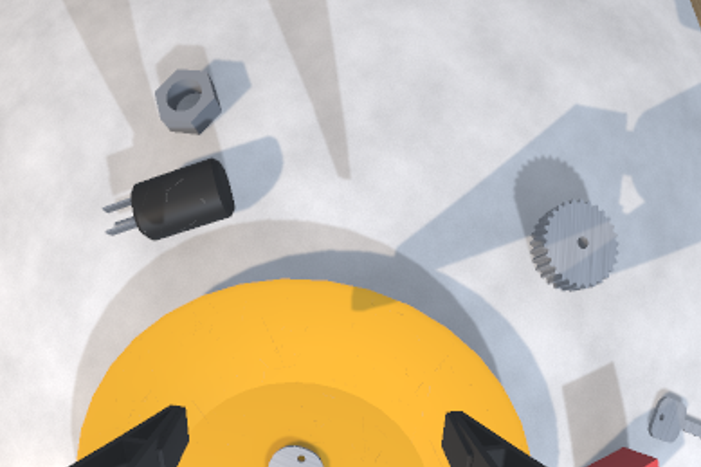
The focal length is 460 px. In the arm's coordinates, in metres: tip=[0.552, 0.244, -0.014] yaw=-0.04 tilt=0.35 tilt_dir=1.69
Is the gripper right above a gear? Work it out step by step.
Gear: at (563, 246)
Where the gripper would land: (324, 399)
Offset right in the picture ≈ 0.117 m
Offset up in the picture ≈ 0.073 m
Picture right, in the arm's axes = (cos(yaw), sin(yaw)) = (cos(-0.04), sin(-0.04)) = (0.999, -0.040)
Picture up, in the arm's axes = (-sin(yaw), cos(yaw)) = (0.040, 0.999)
Move = offset right × picture right + offset up × picture up = 0.117 × (0.999, -0.040) + 0.073 × (0.040, 0.999) = (0.120, 0.068) m
Goal = tip + move = (0.552, 0.244) + (0.120, 0.068) = (0.672, 0.312) m
Distance to move = √(0.120² + 0.068²) = 0.138 m
Lined up (within 0.02 m)? 0.138 ≥ 0.02, so no
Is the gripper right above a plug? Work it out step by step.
Plug: at (177, 201)
Where the gripper would land: (324, 399)
Offset right in the picture ≈ -0.071 m
Offset up in the picture ≈ 0.091 m
Picture right, in the arm's axes = (cos(yaw), sin(yaw)) = (cos(-0.04), sin(-0.04)) = (0.999, -0.040)
Picture up, in the arm's axes = (-sin(yaw), cos(yaw)) = (0.040, 0.999)
Move = offset right × picture right + offset up × picture up = -0.071 × (0.999, -0.040) + 0.091 × (0.040, 0.999) = (-0.067, 0.094) m
Goal = tip + move = (0.552, 0.244) + (-0.067, 0.094) = (0.485, 0.338) m
Distance to move = √((-0.067)² + 0.094²) = 0.115 m
Lined up (within 0.02 m)? 0.115 ≥ 0.02, so no
